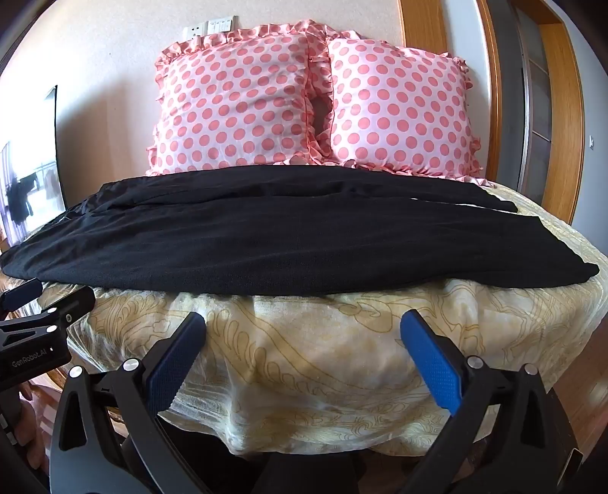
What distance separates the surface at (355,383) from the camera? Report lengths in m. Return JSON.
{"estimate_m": 0.094}
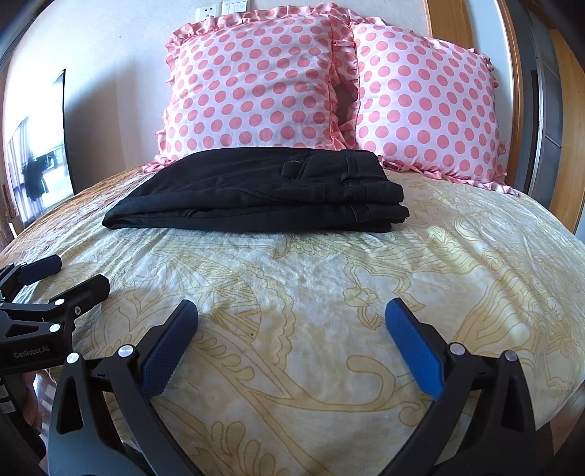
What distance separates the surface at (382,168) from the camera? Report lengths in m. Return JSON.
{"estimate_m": 0.248}
